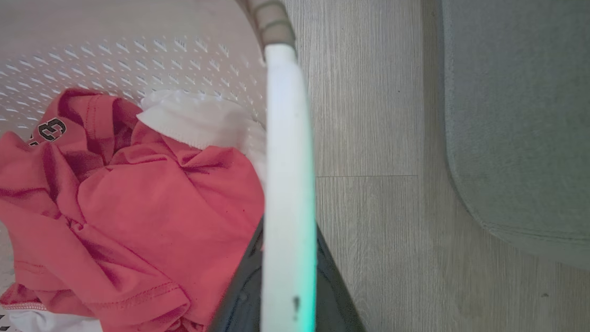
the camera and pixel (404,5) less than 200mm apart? Nope
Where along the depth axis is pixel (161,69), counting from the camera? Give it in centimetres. 16.1cm
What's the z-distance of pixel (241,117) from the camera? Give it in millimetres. 180mm
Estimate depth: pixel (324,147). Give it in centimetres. 37.4cm
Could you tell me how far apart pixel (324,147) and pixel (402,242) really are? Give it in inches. 6.5in
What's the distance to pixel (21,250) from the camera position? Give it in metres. 0.154m
